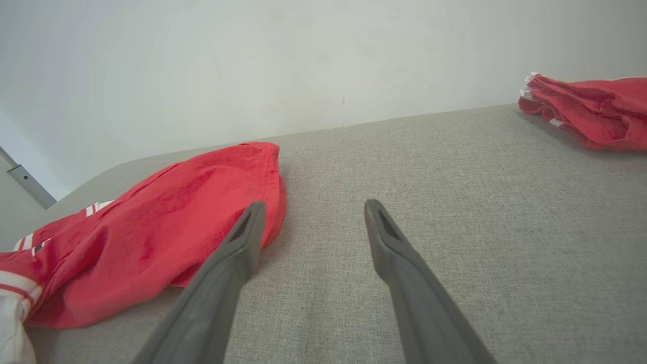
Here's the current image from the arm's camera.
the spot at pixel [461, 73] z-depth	47 cm
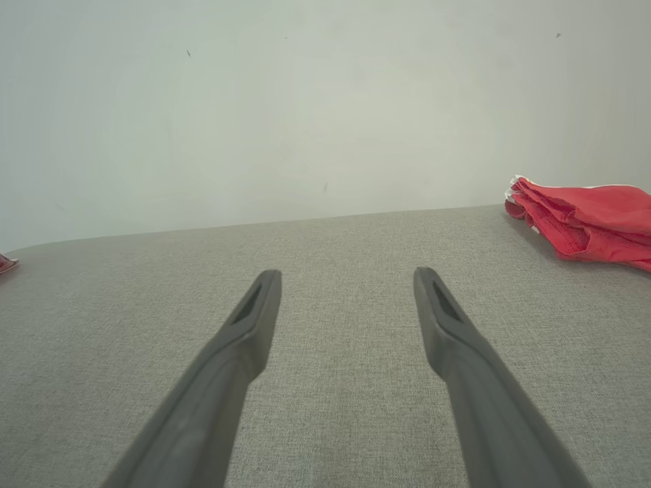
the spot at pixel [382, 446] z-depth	17 cm
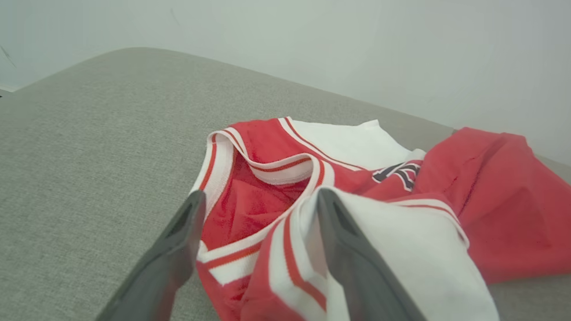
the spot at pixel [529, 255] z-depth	22 cm
